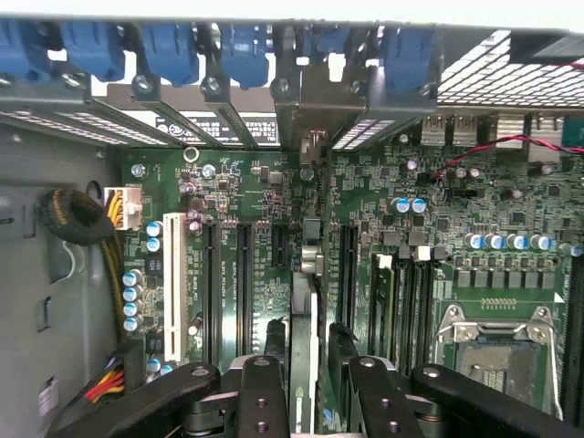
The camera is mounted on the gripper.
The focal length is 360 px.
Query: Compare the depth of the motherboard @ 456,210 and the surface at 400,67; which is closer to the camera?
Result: The surface at 400,67
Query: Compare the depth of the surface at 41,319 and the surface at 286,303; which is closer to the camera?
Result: The surface at 41,319
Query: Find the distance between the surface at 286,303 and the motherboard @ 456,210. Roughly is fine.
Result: 12 cm
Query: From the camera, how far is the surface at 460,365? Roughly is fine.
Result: 22 cm
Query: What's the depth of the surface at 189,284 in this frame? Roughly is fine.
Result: 22 cm
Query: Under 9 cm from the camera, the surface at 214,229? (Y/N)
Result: N
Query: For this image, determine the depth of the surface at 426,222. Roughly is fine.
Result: 22 cm
